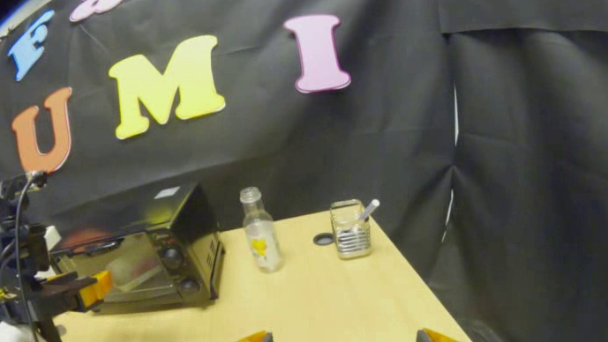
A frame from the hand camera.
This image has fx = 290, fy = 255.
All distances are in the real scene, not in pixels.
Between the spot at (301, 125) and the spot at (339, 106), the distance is 13.0 centimetres.
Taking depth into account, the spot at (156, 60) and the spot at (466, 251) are 130.0 centimetres apart.
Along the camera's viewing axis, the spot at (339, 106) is 82.2 centimetres out.
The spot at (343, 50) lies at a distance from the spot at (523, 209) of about 75.4 centimetres.
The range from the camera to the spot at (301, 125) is 81.6 centimetres.
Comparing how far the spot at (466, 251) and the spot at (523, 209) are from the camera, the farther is the spot at (466, 251).
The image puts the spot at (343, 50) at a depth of 78.6 centimetres.
